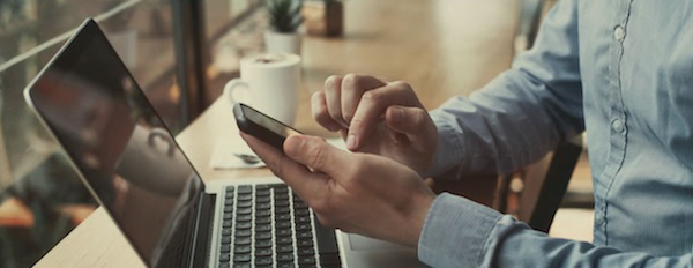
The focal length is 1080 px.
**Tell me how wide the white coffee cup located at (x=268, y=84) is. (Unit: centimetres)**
Best guess: 11.2 cm.

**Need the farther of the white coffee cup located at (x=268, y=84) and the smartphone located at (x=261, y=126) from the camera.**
The farther one is the white coffee cup.

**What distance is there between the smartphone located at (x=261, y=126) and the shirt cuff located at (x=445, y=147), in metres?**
0.375 m or so.

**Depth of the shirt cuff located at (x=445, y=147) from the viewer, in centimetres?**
Looks like 150.7 cm.

